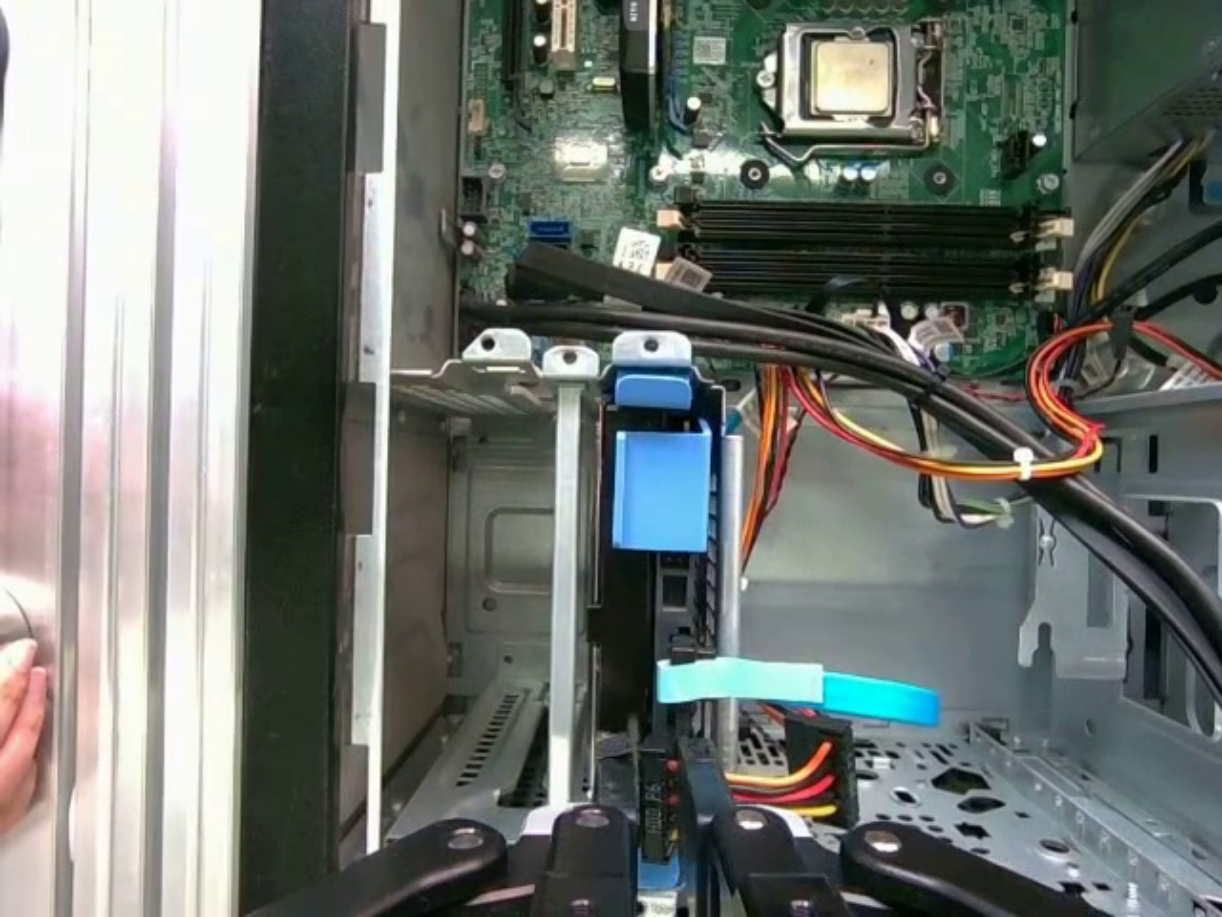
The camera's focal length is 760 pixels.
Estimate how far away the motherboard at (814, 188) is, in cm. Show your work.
Actual size ≈ 24.2 cm
Edges: (463, 188), (1060, 188)
Size in the image = 1060 - 463 = 597 px
Depth = focal length · actual size / size in the image = 760 · 24.2 / 597 = 30.8 cm
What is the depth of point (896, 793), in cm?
26.4
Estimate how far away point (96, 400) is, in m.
0.332
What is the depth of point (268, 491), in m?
0.152
